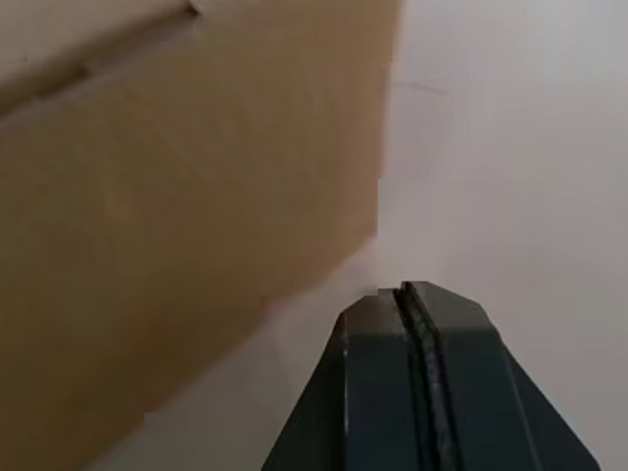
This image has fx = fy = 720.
<question>What's the camera-distance offset of the surface at column 159, row 404 beyond the surface at column 188, row 101?</question>
<answer>My estimate is 28 millimeters.</answer>
<question>What's the camera-distance offset of the surface at column 376, row 126 beyond the surface at column 8, row 249?</question>
<answer>My estimate is 36 millimeters.</answer>
<question>Give the 3D distance separating the surface at column 8, row 249 and the surface at column 376, row 126.</question>
<answer>They're about 55 millimeters apart.</answer>
